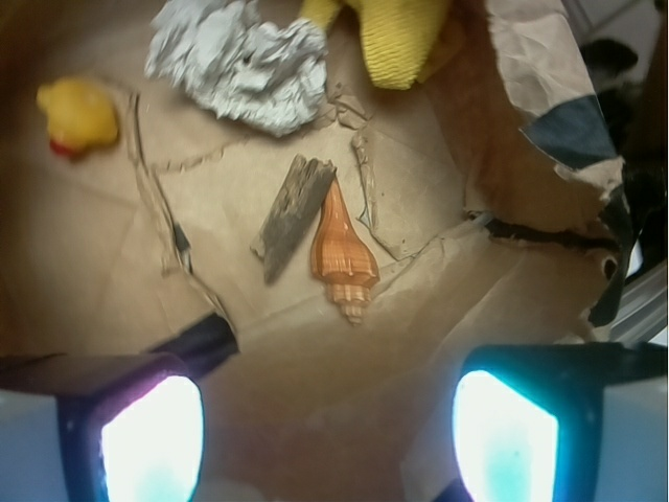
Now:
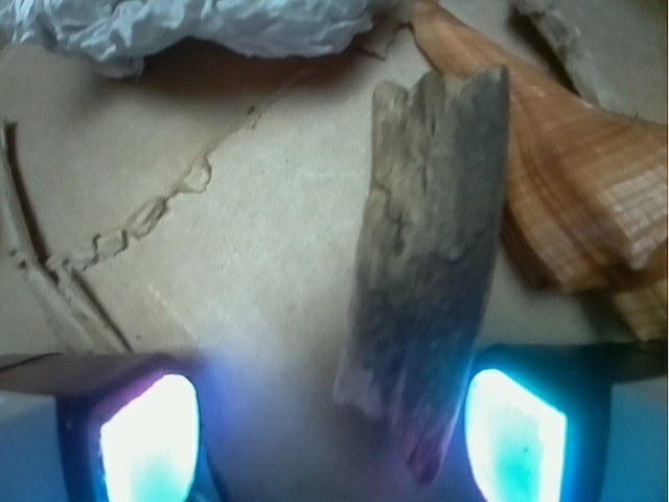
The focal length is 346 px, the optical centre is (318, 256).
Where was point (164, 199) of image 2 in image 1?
[201, 157]
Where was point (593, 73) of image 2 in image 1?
[373, 173]
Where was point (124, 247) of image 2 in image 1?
[180, 170]
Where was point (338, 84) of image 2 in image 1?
[282, 140]
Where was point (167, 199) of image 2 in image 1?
[202, 158]
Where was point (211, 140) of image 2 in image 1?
[226, 142]
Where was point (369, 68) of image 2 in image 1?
[295, 139]
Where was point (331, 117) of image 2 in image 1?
[275, 152]
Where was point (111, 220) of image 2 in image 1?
[177, 156]
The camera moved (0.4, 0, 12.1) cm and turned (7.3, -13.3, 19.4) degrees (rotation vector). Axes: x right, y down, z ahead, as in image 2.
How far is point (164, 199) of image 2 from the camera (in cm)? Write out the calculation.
In image 1: (201, 157)
Lens distortion: small
Without the rotation = (201, 157) rotated by (-7.3, 13.3, -19.4) degrees = (269, 235)
Shift in x = 269 - 164 = 105 px
Pixels from centre = 269 - 318 = -49 px
Depth = (focal length × move right - pixels from centre × move ahead) / shift = (346 × 0.4 - (-49) × 12.1) / 105 = (138.4 - (-592.9)) / 105 = 731.3 / 105 = 7.0 cm
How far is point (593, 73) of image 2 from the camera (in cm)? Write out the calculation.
In image 1: (373, 173)
Lens distortion: too large to triangulate
Depth by eye ≈ 6.4 cm
